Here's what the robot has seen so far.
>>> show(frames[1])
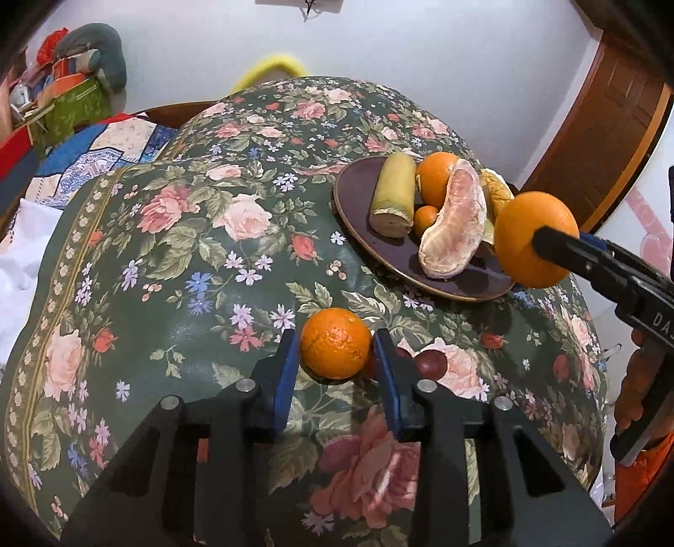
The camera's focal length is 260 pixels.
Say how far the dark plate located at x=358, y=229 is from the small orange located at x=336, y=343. 10 cm
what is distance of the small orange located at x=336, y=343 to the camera 12 cm
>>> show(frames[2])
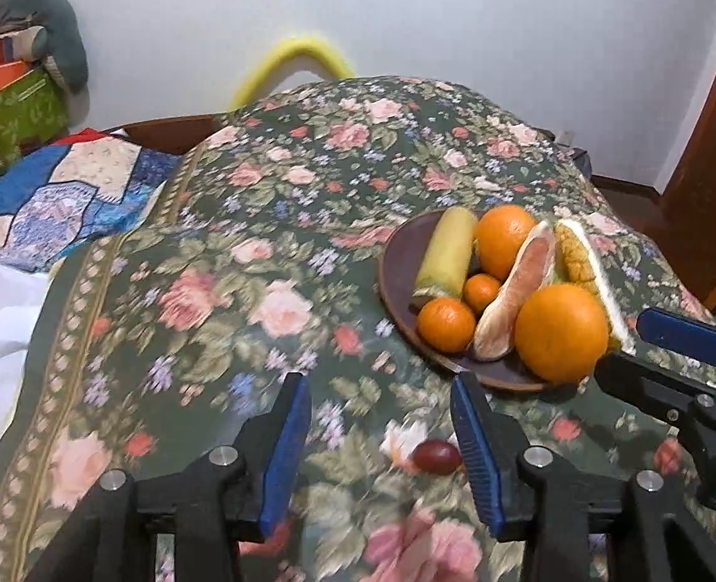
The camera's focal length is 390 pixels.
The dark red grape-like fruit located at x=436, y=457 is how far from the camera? 19 cm
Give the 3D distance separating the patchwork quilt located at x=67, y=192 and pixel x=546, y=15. 172 cm
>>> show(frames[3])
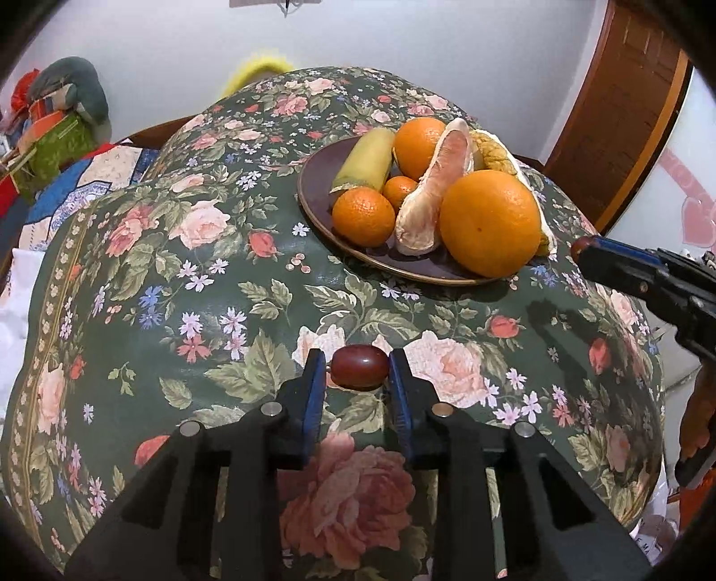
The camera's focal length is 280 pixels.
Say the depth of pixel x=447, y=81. 120 cm
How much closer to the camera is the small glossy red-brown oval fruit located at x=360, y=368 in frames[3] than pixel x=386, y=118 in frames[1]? 36 cm
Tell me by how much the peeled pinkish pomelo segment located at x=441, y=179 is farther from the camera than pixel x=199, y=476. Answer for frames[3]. 11 cm
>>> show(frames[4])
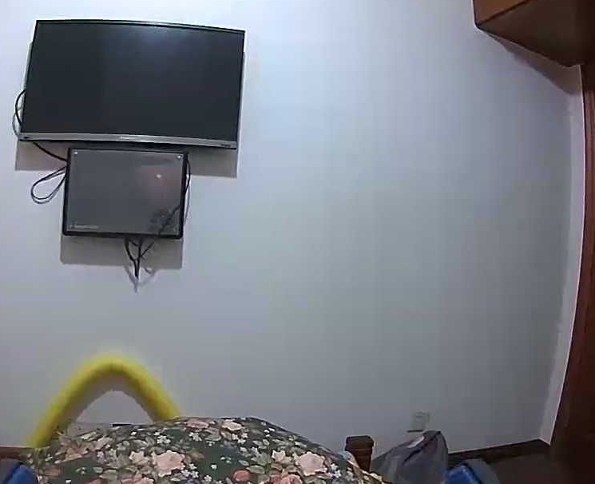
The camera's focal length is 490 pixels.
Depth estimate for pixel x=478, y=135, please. 204 cm
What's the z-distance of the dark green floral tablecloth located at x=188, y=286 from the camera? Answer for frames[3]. 13 cm
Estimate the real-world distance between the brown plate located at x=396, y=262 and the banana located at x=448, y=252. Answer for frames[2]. 4 cm
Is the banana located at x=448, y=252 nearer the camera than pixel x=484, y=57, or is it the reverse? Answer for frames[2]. The banana located at x=448, y=252
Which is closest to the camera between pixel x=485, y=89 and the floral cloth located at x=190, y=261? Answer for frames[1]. The floral cloth located at x=190, y=261
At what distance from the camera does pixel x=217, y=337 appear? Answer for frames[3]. 12 cm
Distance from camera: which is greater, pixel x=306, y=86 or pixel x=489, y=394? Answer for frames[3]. Pixel x=306, y=86
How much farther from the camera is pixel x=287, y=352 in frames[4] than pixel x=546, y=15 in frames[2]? 64 cm
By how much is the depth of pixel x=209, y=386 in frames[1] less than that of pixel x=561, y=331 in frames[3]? 5 cm
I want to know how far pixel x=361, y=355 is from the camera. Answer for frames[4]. 189 cm
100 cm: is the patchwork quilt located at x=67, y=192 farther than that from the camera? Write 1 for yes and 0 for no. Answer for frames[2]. 0
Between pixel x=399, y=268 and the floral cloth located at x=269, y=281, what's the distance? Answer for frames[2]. 10 cm
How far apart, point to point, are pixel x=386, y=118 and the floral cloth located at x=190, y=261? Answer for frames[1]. 50 cm
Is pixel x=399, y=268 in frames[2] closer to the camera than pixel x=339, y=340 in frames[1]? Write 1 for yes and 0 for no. 0
